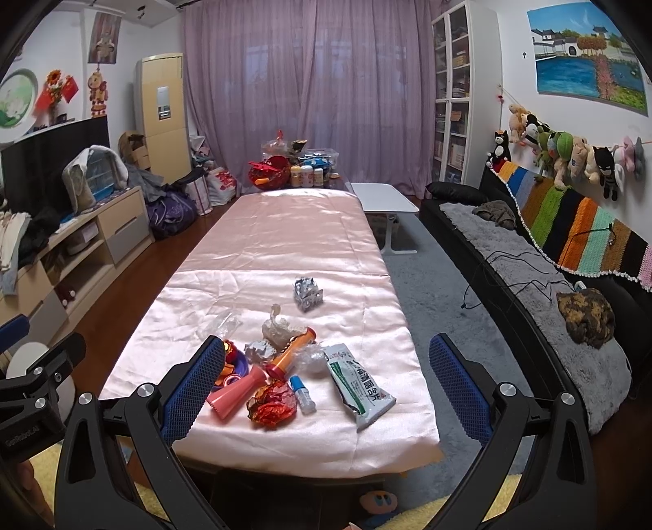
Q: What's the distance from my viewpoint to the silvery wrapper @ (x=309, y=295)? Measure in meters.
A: About 0.459 m.
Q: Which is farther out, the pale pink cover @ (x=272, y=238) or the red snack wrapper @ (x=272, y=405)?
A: The pale pink cover is the farther one.
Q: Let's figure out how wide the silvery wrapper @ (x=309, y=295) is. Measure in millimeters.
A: 48 mm, roughly.
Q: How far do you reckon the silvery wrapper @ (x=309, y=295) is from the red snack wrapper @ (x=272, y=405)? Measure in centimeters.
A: The distance is about 22.8 cm.
